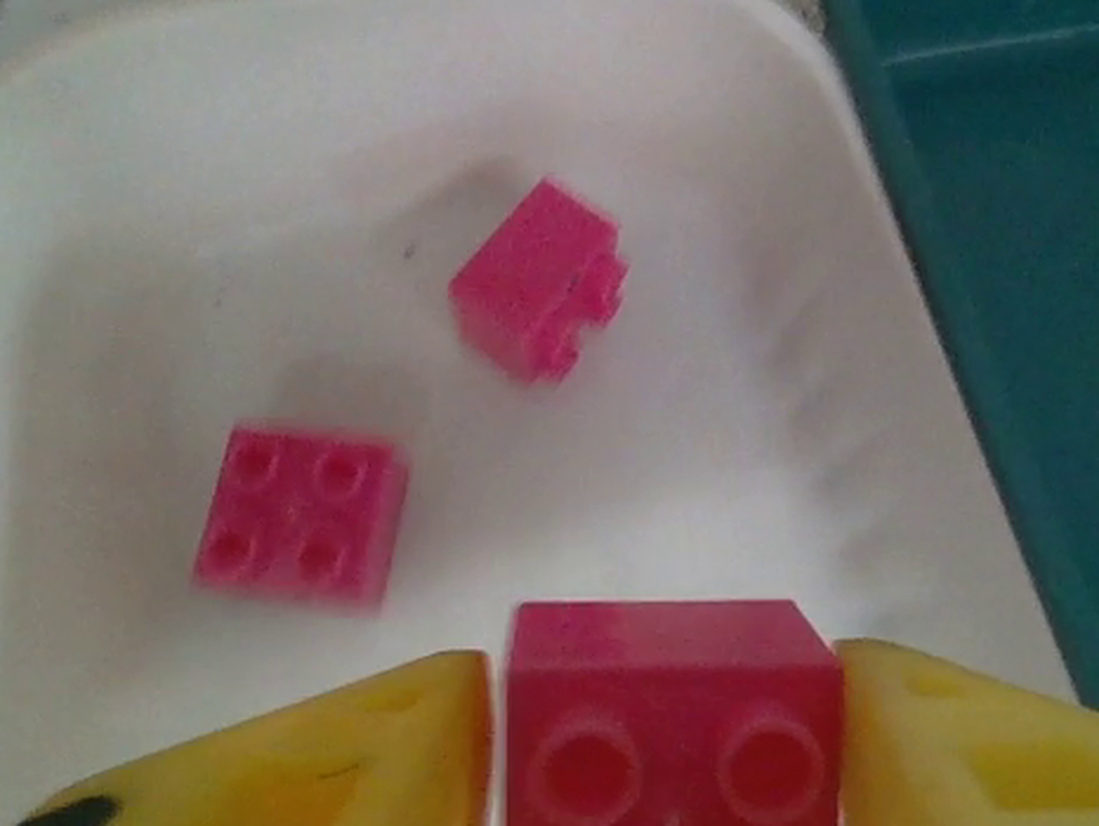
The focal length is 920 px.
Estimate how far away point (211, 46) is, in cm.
16.2
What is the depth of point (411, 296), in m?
0.208
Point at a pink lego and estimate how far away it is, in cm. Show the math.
Position in the image: (670, 725)
Opposite edges: (508, 761), (838, 761)
Size in the image = 838 - 508 = 330 px
True size ≈ 2.9 cm
Depth = focal length × true size / size in the image = 920 × 2.9 / 330 = 8.1 cm
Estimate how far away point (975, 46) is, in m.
0.237
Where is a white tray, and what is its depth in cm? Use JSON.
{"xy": [199, 223], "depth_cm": 19.3}
